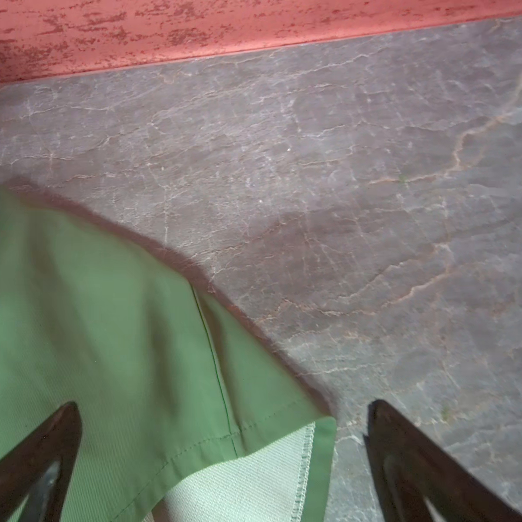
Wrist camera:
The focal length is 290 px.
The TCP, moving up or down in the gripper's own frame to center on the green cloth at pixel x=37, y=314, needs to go 4.2 centimetres down.
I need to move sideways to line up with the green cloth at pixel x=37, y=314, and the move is 13.3 centimetres to the left.
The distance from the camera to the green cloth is 21.1 centimetres.
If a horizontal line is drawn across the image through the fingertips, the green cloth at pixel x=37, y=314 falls above it.
